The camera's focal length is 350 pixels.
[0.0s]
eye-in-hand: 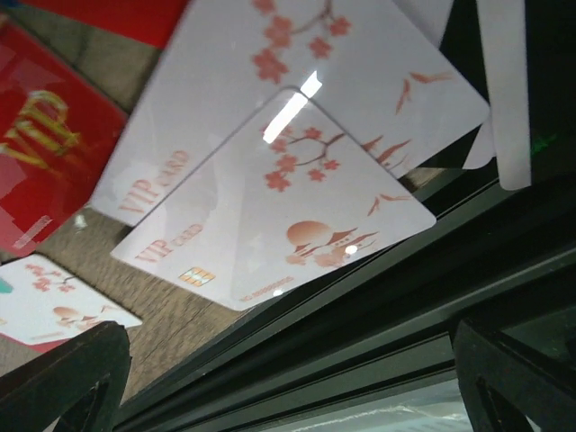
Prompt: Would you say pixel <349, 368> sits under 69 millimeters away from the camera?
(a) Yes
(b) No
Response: (b) No

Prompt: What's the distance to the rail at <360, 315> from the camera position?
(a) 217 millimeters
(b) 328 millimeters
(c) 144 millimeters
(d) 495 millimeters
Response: (c) 144 millimeters

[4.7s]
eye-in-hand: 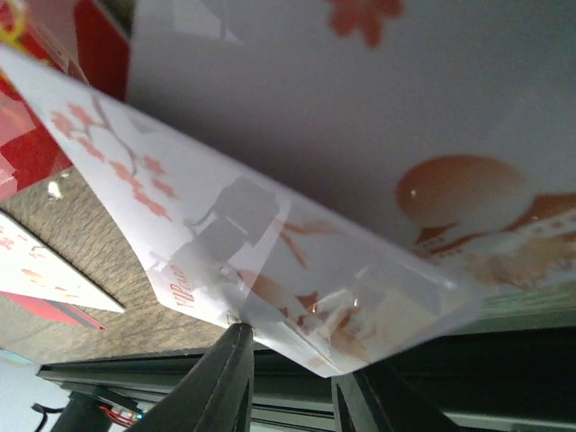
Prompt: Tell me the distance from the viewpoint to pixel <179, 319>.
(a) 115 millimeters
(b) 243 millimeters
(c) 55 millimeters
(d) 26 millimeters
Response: (a) 115 millimeters

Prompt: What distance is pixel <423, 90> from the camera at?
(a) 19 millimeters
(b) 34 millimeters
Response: (b) 34 millimeters

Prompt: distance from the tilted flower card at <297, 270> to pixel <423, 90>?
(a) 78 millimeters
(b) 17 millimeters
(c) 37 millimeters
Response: (c) 37 millimeters

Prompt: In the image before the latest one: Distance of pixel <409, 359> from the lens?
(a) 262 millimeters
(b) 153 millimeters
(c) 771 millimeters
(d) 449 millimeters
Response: (b) 153 millimeters

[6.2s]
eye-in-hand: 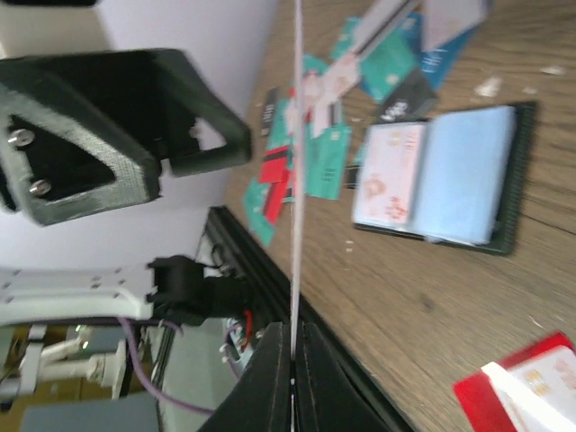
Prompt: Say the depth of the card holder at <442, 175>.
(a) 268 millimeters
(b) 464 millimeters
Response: (a) 268 millimeters

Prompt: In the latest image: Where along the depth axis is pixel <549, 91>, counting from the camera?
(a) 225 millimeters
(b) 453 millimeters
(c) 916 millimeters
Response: (a) 225 millimeters

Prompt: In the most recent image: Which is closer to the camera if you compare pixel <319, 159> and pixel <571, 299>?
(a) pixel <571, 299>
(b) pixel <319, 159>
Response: (a) pixel <571, 299>

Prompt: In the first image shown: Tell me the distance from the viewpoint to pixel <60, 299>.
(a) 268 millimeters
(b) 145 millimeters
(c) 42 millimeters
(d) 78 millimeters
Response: (b) 145 millimeters

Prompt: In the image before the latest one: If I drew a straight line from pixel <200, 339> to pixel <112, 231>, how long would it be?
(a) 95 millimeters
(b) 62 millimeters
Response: (b) 62 millimeters

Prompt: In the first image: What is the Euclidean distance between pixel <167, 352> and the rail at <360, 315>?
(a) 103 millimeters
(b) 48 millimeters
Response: (a) 103 millimeters

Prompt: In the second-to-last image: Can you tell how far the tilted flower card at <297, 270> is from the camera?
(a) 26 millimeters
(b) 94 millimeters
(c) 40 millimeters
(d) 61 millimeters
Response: (d) 61 millimeters

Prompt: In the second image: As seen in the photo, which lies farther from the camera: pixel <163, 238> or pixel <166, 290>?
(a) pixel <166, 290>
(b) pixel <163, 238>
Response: (a) pixel <166, 290>

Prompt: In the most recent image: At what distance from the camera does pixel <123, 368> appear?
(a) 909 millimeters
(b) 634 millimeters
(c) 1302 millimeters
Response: (c) 1302 millimeters

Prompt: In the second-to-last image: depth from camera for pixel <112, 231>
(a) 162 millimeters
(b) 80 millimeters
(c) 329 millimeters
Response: (b) 80 millimeters

